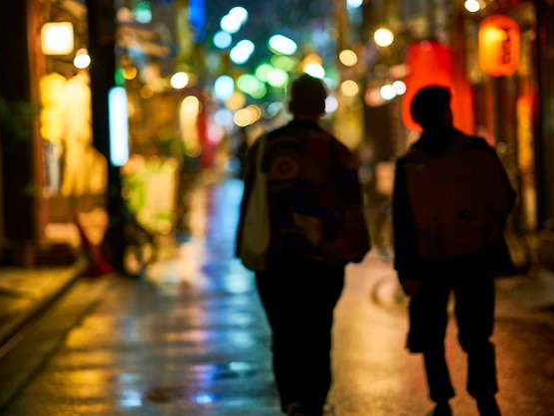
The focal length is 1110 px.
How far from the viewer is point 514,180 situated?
14.7 metres

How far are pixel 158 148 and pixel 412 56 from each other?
935 cm

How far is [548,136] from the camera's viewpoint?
1584 centimetres

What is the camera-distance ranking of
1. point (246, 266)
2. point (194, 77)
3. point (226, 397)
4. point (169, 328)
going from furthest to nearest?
point (194, 77)
point (169, 328)
point (226, 397)
point (246, 266)

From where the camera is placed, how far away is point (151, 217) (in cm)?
2131

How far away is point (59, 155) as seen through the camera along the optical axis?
23533 mm

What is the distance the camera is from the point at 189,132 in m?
49.2

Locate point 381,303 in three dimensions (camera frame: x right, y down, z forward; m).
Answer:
(1.18, 1.07, 12.56)

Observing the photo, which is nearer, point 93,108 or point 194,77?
point 93,108

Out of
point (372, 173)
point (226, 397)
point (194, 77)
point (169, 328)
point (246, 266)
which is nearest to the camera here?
point (246, 266)

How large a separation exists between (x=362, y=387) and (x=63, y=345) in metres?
3.53

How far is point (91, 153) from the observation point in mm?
24950

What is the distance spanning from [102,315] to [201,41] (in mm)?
43769

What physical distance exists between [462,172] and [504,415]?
1764mm

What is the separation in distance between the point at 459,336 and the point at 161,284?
29.8 ft

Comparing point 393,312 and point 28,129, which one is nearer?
point 393,312

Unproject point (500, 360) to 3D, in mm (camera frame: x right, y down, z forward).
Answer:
(1794, 1224, 8920)

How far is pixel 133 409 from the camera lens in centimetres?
749

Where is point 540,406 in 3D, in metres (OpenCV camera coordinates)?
(1.71, 1.29, 7.22)

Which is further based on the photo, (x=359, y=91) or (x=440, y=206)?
(x=359, y=91)

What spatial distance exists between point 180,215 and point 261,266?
17.6 metres

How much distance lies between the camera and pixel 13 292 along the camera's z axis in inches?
541

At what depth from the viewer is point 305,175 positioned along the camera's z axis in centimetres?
617
